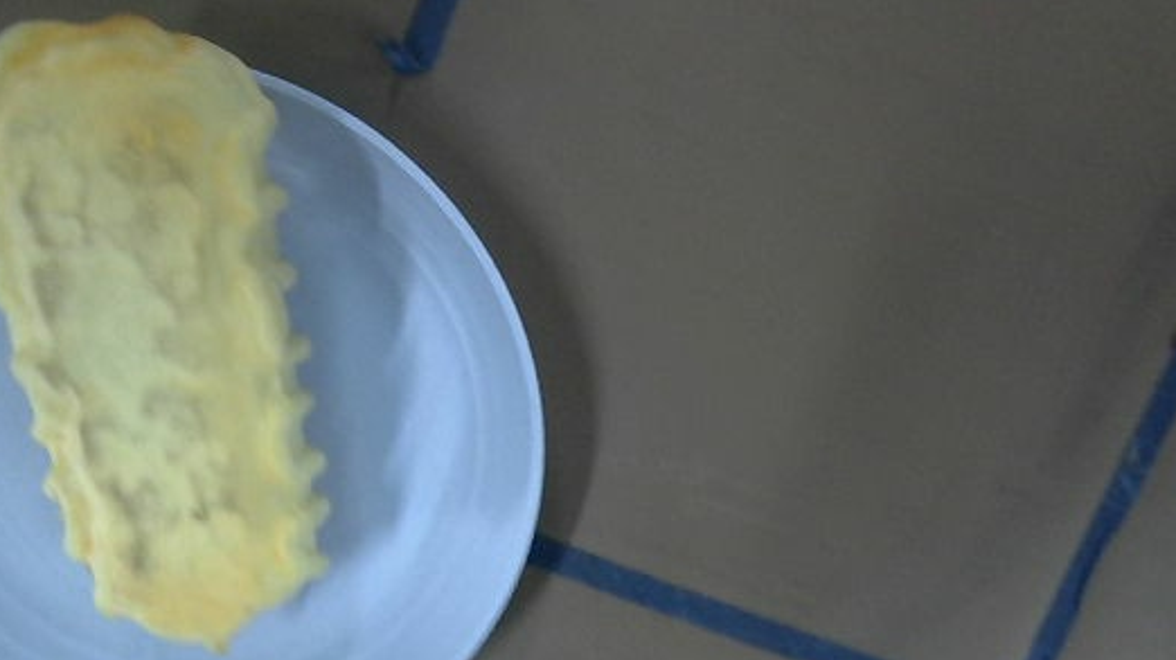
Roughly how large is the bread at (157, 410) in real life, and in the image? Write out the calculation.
True size ≈ 15.0 cm
Edge pixels: (105, 21), (189, 641)
Apparent size = √((189 - 105)² + (641 - 21)²) = 626 px
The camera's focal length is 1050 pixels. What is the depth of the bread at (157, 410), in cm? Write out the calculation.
Depth = focal length · true size / apparent size = 1050 · 15.0 / 626 = 25.2 cm
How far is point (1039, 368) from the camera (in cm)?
31.2
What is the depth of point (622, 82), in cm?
28.9
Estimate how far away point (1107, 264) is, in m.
0.31
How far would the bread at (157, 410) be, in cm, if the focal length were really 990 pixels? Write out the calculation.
Depth = focal length · true size / apparent size = 990 · 15.0 / 626 = 23.7 cm
